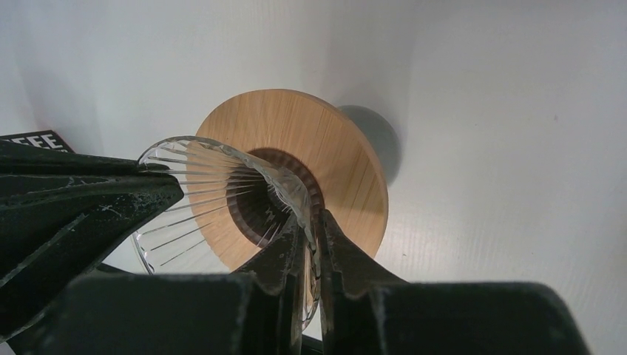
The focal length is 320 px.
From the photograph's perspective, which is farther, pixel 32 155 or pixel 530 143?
pixel 530 143

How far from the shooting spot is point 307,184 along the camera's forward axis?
0.513 ft

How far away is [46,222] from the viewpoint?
0.111 metres

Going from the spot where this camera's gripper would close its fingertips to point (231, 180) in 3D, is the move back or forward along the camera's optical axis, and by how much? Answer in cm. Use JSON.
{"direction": "forward", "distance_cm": 3.1}

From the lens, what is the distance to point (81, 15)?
0.381 metres

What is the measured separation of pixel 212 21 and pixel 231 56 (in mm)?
39

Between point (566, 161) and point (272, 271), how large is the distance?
0.831ft

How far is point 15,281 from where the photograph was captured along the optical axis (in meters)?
0.116

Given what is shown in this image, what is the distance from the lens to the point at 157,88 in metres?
0.367

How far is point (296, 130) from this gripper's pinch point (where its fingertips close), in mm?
41

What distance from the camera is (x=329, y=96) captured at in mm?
291

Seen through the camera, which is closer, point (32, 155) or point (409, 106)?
point (32, 155)

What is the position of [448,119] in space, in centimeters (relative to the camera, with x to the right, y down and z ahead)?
(10.7, -4.7, 25.8)

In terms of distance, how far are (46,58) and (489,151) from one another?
552mm

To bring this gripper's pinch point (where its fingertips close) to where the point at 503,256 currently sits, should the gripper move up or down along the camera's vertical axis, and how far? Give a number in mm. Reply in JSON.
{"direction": "down", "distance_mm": 50}

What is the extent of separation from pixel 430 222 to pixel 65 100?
49.6 centimetres

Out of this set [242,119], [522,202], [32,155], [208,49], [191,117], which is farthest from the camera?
[191,117]

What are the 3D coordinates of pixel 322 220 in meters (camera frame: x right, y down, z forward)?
(0.002, 0.017, 0.125)

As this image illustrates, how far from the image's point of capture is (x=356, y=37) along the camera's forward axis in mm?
268

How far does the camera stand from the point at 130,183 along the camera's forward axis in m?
0.126

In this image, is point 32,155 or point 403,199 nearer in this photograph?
point 32,155

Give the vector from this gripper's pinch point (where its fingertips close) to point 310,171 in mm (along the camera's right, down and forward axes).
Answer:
(-1, -20, 6)

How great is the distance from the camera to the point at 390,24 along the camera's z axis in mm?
255

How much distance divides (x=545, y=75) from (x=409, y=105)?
3.76 inches

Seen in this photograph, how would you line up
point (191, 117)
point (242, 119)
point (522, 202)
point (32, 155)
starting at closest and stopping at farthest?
1. point (32, 155)
2. point (242, 119)
3. point (522, 202)
4. point (191, 117)

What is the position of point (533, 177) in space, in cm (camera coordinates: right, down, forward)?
(16.9, 0.0, 24.6)

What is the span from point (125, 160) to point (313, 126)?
0.269 feet
